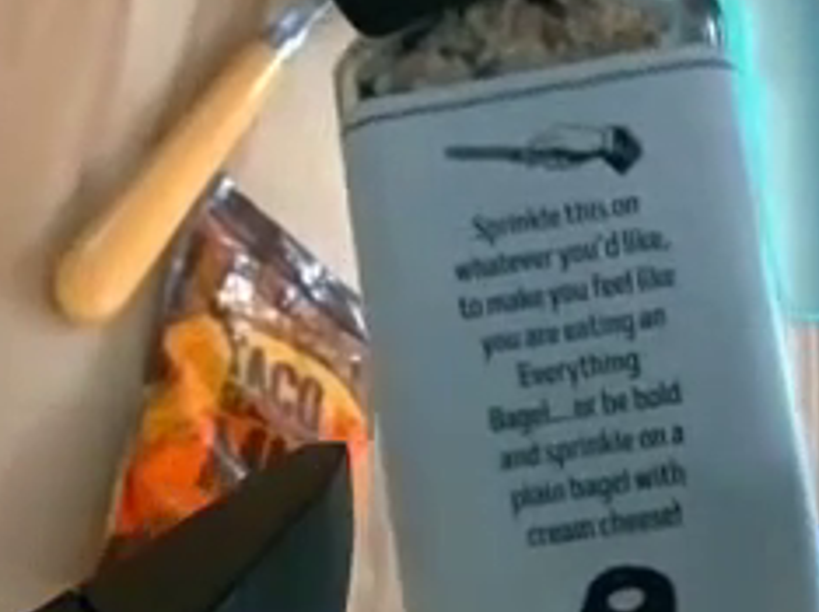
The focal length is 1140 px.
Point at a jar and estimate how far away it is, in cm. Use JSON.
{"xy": [593, 466], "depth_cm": 11.0}
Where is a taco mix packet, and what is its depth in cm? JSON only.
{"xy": [257, 351], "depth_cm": 30.2}
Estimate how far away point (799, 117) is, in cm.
59.7
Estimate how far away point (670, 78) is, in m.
0.115
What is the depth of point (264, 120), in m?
0.324
